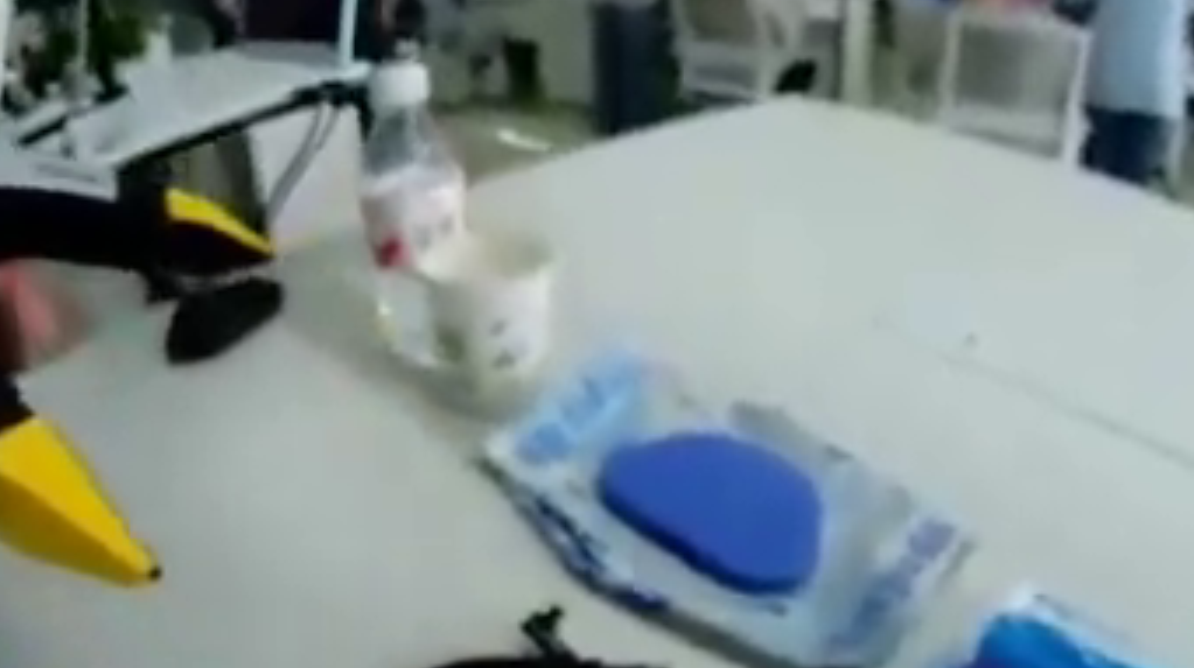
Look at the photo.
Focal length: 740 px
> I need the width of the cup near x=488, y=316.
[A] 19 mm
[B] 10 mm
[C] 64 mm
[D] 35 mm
C
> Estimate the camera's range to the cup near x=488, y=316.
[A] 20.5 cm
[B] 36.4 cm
B
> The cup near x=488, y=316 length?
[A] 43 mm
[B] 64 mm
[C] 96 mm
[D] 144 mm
C
